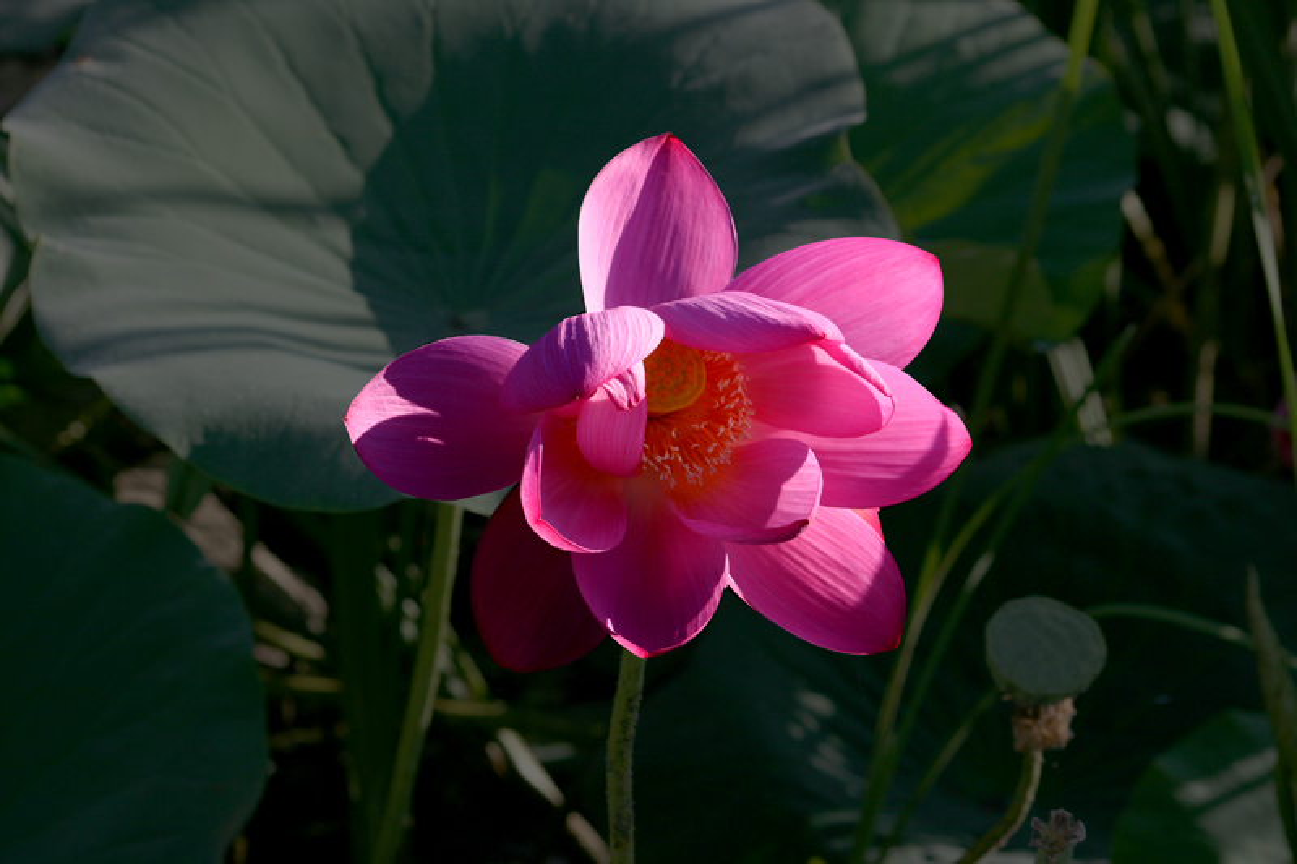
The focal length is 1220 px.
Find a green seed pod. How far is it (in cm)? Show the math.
Pixel: (1043, 650)
Edge pixels: (986, 641), (1104, 660)
Span in the image = sqrt((1104 - 986)^2 + (660 - 641)^2) = 120 px
Actual span ≈ 4.3 cm
Depth = focal length * actual span / span in the image = 1220 * 4.3 / 120 = 43.7 cm
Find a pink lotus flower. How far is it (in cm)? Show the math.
Pixel: (681, 432)
Edge pixels: (399, 490), (910, 378)
Span in the image = sqrt((910 - 399)^2 + (490 - 378)^2) = 523 px
Actual span ≈ 17.0 cm
Depth = focal length * actual span / span in the image = 1220 * 17.0 / 523 = 39.7 cm
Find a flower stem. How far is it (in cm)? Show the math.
Pixel: (623, 759)
Edge pixels: (618, 863), (629, 652)
Span in the image = sqrt((629 - 618)^2 + (863 - 652)^2) = 211 px
Actual span ≈ 7.0 cm
Depth = focal length * actual span / span in the image = 1220 * 7.0 / 211 = 40.5 cm
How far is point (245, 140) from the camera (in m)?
0.60
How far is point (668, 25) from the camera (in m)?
0.65
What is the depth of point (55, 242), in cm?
55.4
